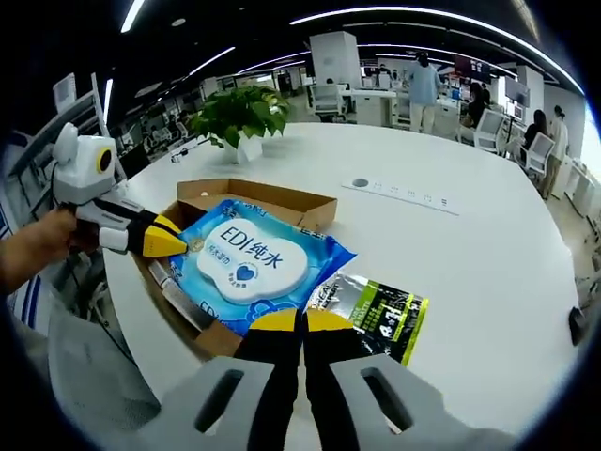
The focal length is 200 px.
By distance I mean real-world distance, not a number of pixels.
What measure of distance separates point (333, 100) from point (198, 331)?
3.308m

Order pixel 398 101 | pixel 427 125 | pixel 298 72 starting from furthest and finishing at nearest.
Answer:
pixel 298 72, pixel 398 101, pixel 427 125

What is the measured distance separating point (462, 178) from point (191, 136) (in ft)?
18.311

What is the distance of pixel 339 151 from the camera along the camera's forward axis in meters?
0.634

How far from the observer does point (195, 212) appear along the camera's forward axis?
33.7 centimetres

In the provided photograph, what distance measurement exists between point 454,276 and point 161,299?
42.8 centimetres

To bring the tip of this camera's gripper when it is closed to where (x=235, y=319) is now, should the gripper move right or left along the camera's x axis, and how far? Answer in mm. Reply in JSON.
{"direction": "left", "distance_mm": 58}

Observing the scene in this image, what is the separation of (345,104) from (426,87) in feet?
5.254

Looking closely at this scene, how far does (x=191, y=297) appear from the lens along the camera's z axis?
138mm

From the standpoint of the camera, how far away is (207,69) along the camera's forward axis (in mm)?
4388

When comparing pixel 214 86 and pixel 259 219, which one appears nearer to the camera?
pixel 259 219

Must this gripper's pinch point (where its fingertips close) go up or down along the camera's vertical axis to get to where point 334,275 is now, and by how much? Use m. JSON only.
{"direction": "down", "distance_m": 0.023}

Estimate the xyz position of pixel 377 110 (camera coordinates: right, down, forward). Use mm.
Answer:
(1124, -1663, 2457)

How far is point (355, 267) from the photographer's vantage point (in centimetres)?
28.7

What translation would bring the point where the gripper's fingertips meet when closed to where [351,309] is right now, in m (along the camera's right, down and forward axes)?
(0.054, 0.058, 0.105)

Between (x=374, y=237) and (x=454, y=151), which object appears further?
(x=454, y=151)

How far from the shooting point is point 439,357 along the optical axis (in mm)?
154

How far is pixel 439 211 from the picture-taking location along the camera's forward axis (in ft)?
1.125

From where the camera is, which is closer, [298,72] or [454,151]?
[454,151]

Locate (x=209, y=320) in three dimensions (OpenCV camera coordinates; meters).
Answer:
(-0.102, 0.110, 0.184)

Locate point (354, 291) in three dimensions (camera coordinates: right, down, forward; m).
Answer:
(0.073, 0.096, 0.253)

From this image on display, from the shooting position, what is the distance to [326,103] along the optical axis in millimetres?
2758

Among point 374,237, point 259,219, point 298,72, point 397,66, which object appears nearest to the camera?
point 259,219

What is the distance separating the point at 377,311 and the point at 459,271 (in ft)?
0.524

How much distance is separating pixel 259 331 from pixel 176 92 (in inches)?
280.53

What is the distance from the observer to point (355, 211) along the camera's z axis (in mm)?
385

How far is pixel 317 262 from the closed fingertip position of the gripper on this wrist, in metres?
0.032
